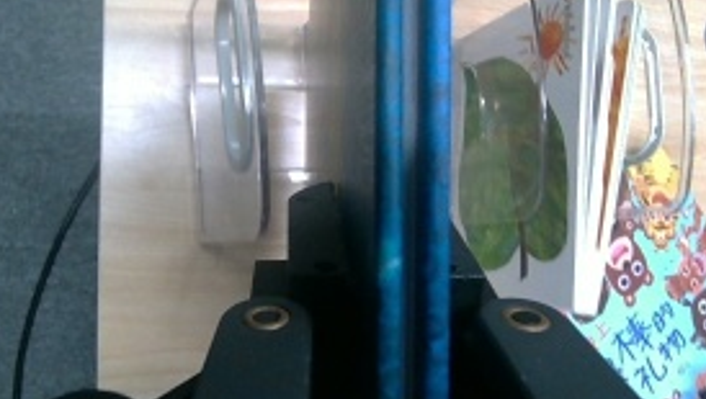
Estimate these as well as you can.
Checking: how far is the spot at (228, 168) from my camera right now?
=> 35.7 centimeters
Is it the case that the spot at (32, 21) lies farther from the camera than the spot at (276, 253)? Return a boolean.
=> true
How far off is the spot at (148, 299) from whoever took this picture?
=> 33.0 centimeters
is the spot at (529, 137) nearer to camera compared to the spot at (60, 122)
Return a boolean.
=> true
If I'm looking through this camera, how far away is the spot at (439, 202)?
=> 7.0 centimeters
Estimate how far the spot at (60, 122) lies from the spot at (148, 299) in the physical scene.
=> 70.4 centimeters
